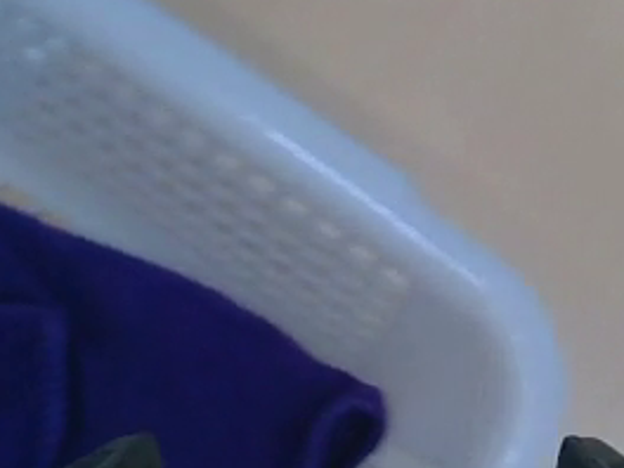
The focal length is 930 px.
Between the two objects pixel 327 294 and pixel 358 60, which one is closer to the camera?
pixel 327 294

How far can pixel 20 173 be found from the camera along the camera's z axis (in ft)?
1.01

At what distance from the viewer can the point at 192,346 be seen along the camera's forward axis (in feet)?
0.94

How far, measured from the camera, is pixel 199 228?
27.1 cm

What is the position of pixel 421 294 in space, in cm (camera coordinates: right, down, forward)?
(2.7, 1.5, 22.4)

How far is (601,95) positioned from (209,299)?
159mm

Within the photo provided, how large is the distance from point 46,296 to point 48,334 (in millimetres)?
15

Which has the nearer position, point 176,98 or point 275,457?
point 176,98

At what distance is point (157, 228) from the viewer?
289 mm

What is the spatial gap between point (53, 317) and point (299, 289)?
7.1 cm

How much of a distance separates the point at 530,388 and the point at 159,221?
125mm

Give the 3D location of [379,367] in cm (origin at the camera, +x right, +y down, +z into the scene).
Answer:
(2.1, 4.1, 27.9)

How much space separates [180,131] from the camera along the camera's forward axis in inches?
9.21

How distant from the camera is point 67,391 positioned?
270 millimetres

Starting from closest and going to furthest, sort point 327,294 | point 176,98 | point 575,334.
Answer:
point 176,98 < point 327,294 < point 575,334

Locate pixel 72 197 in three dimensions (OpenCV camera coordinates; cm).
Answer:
(-7.5, -1.1, 30.3)

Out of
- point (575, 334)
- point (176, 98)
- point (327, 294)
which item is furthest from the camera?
point (575, 334)

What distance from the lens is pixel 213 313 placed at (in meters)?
0.29

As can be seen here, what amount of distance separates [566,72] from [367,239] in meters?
0.15

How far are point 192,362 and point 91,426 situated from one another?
3.5 centimetres

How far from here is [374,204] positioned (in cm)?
21.4

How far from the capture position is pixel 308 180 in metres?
0.22

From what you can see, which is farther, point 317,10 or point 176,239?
point 317,10
